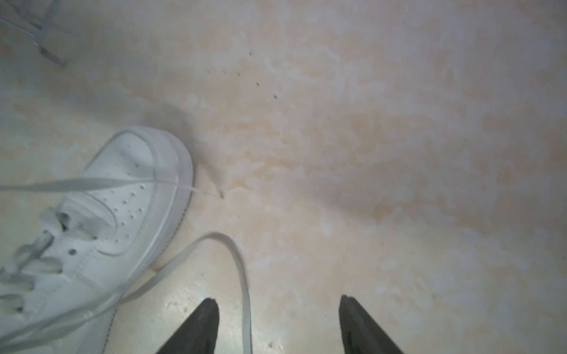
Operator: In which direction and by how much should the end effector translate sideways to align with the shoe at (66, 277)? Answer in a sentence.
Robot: The left/right gap between the gripper fingers and the shoe at (66, 277) measures 13.9 centimeters to the left.
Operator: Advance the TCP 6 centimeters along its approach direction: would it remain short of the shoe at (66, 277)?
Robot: no
